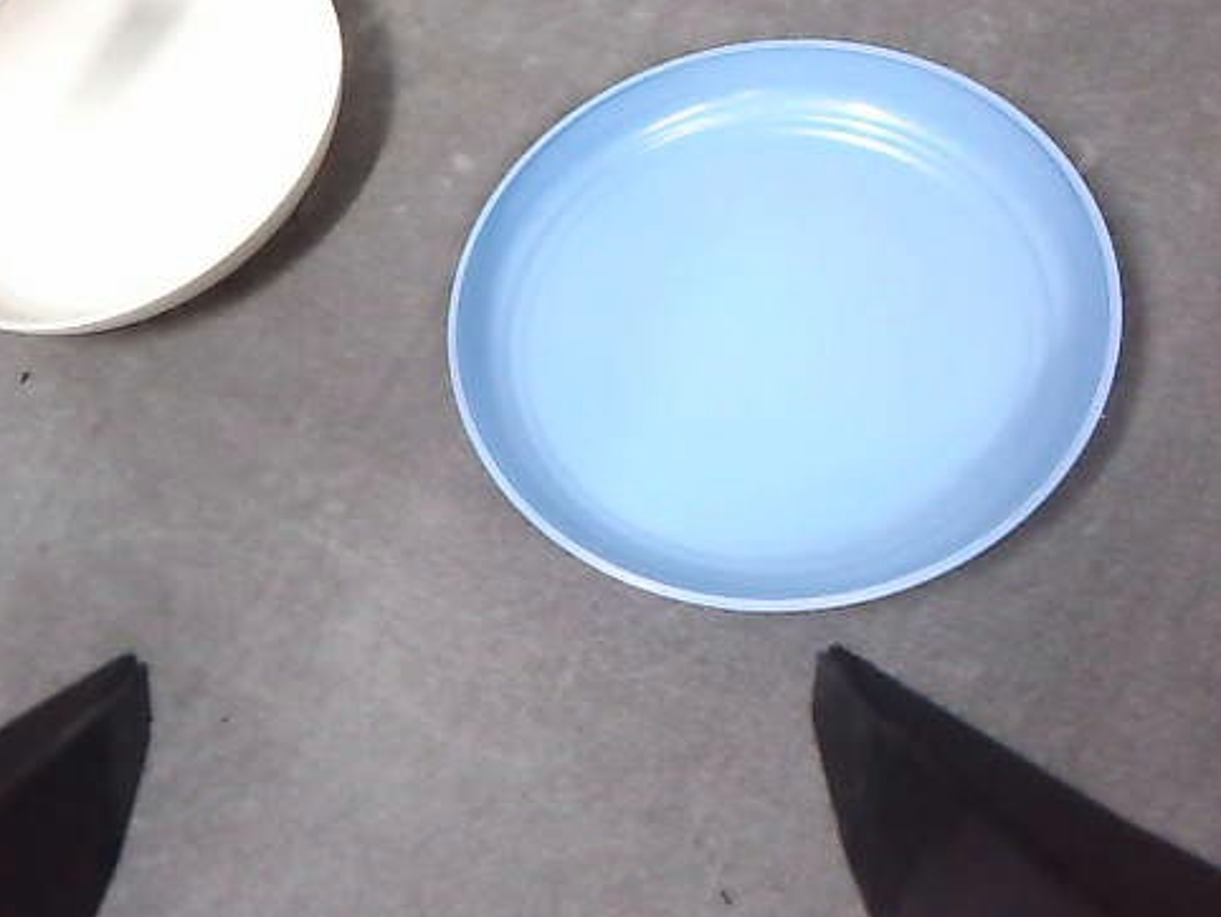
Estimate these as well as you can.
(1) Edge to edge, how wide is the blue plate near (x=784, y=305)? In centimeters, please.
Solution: 19.8 centimeters.
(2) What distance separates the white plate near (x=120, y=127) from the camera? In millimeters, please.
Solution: 477 millimeters.
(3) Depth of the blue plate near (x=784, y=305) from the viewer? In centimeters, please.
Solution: 37.3 centimeters.
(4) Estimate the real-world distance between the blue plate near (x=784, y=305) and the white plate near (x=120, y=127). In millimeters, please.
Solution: 282 millimeters.
